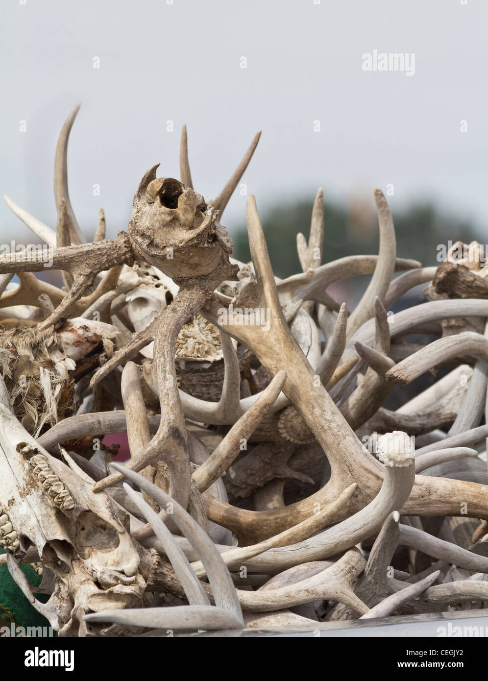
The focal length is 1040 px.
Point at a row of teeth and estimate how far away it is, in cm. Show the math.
Location: (52, 483)
Endpoints: (33, 456), (69, 510)
Size in pixels = sqrt((69 - 33)^2 + (510 - 456)^2) = 65 px
Real size: about 7.0 cm
Depth = focal length * real size / size in pixels = 1040 * 7.0 / 65 = 112.0 cm
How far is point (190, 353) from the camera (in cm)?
142.9
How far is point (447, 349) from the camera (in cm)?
136.7
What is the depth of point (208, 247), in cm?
121.1
